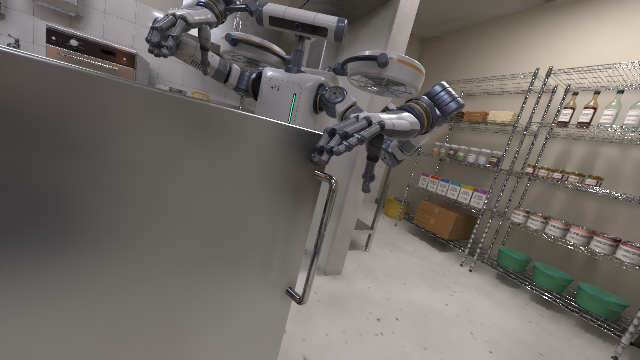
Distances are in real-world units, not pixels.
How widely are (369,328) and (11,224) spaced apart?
1.30 meters

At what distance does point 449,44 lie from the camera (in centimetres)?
308.4

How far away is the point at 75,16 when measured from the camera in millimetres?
1888

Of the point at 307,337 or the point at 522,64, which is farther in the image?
the point at 522,64

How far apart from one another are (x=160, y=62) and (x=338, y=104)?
231.2 centimetres

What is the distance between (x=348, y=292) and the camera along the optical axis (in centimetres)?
138.9

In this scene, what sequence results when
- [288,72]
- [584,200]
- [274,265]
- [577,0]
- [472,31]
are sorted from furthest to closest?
[472,31], [577,0], [584,200], [288,72], [274,265]

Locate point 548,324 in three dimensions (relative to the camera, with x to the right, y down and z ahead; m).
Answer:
(1.554, 0.983, 1.576)

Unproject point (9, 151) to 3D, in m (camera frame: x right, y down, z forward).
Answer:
(-0.196, -0.018, 0.147)

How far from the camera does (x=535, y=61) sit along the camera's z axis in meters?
2.25

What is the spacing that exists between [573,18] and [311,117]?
285.9cm

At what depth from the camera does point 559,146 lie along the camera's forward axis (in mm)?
2029

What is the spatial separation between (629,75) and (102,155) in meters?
3.04

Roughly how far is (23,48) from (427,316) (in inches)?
137.67

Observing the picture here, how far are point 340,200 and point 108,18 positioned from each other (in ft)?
8.21

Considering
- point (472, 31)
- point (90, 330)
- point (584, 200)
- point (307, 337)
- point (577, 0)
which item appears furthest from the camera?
point (472, 31)

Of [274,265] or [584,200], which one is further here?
[584,200]

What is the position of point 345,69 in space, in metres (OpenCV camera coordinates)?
(0.103, -0.447, 0.936)

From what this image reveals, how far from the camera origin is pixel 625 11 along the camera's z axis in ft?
5.90

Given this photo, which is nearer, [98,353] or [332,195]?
[98,353]

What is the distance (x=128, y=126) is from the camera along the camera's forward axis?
186 millimetres

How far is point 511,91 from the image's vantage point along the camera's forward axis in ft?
7.83

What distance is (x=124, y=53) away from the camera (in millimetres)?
1664
